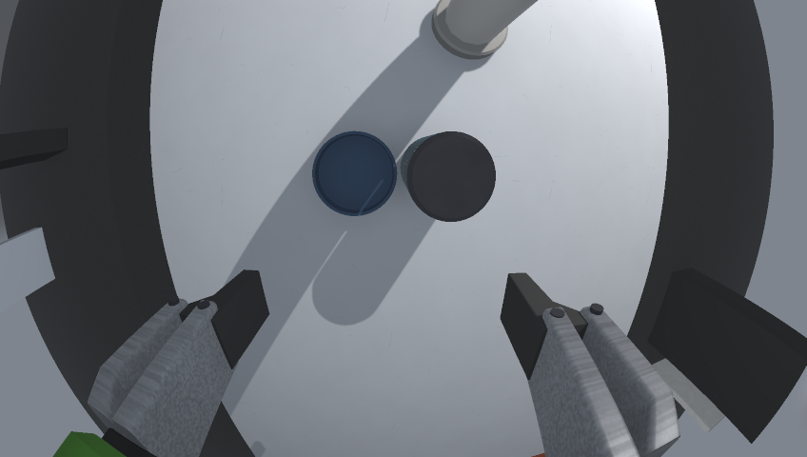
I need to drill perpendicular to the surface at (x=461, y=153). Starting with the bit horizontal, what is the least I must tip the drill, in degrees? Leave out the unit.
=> 90
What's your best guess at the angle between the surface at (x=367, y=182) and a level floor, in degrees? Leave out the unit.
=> 0
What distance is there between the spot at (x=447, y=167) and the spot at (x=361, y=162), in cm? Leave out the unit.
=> 13
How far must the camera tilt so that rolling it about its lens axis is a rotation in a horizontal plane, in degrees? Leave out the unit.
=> 16
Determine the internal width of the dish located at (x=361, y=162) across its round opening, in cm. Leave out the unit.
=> 9
